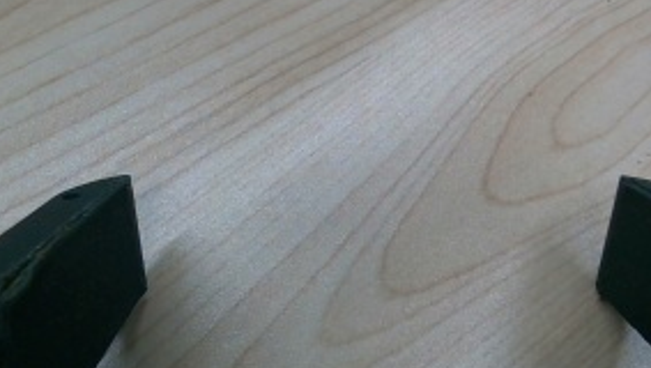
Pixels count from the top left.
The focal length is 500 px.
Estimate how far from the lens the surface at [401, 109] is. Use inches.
Approximately 4.5 in.
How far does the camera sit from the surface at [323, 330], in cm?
About 9.3 cm from the camera.
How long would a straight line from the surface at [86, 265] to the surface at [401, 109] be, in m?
Around 0.074 m.
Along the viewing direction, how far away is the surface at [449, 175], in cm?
Maybe 10.7 cm.
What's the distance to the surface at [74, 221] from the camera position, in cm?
Depth: 6.9 cm.
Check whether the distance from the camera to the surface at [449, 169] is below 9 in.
Yes
